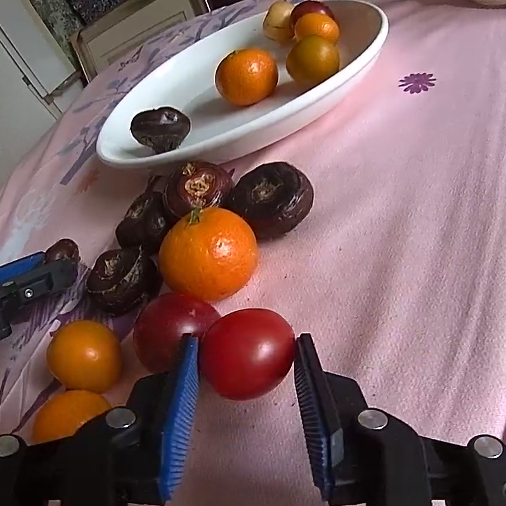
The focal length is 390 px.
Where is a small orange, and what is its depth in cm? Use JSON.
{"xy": [246, 73], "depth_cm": 25.5}
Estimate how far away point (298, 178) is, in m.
0.18
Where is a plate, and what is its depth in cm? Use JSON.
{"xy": [180, 85], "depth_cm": 37.1}
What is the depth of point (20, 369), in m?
0.22
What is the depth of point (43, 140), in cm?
53.8
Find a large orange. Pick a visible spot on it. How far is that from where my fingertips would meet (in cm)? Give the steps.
Where the fingertips would meet: at (251, 355), depth ≈ 12.9 cm
Large orange: at (208, 257), depth ≈ 16.1 cm
Forward = object depth - fingertip depth = 16.1 - 12.9 = 3.2 cm
Right of the fingertips ≈ -1.8 cm
Down from the fingertips ≈ -3.2 cm
Straight-line distance = sqrt(forward^2 + right^2 + down^2) = sqrt(3.2^2 + (-1.8)^2 + (-3.2)^2) = 4.9 cm
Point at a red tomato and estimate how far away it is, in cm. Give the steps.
Position in the image: (246, 351)
Edge pixels: (246, 309), (246, 399)
Size in the image = 399 - 309 = 90 px
Physical size ≈ 2.8 cm
Depth = focal length * physical size / size in the image = 390 * 2.8 / 90 = 12.1 cm
